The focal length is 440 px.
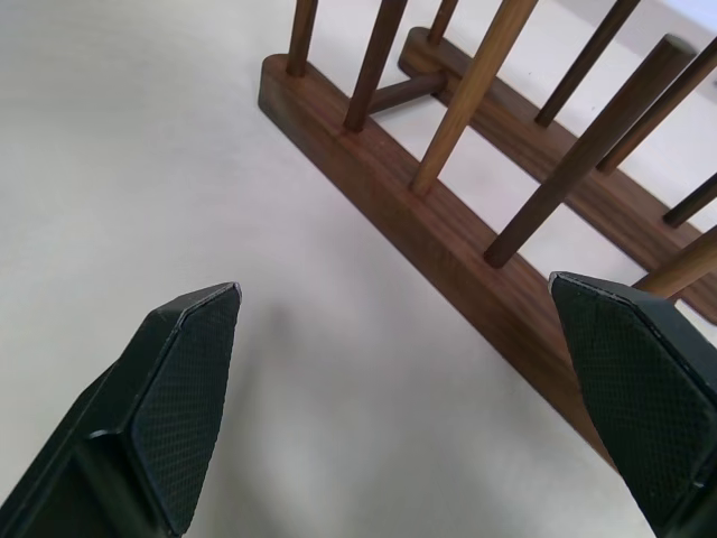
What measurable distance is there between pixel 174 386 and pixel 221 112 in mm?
147

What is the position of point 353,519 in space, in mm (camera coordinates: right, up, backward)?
(0, -60, -106)

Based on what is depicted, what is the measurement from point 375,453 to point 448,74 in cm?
19.3

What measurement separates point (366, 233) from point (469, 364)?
60 mm

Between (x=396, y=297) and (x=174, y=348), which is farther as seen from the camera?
(x=396, y=297)

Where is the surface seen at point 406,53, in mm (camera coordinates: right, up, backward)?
(29, 119, -242)

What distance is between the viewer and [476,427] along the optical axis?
128mm

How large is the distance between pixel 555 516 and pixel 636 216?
0.469 feet

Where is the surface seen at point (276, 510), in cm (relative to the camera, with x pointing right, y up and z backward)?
(-1.8, -5.6, -10.3)

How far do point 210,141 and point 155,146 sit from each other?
0.067 ft

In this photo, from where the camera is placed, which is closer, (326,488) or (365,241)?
(326,488)

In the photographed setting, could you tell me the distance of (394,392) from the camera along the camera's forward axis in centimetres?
12.9

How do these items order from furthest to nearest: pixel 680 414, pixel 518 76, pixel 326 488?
pixel 518 76 > pixel 326 488 > pixel 680 414

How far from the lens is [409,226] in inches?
6.21

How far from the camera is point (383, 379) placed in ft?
0.427

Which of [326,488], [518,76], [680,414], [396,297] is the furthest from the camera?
[518,76]

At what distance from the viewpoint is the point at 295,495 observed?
10.6 cm

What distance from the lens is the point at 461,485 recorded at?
11.7cm

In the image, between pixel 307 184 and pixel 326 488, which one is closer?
pixel 326 488

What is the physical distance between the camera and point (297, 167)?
0.584ft

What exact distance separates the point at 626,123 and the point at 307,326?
0.101 meters

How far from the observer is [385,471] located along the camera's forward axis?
114 millimetres

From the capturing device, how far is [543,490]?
0.120 meters
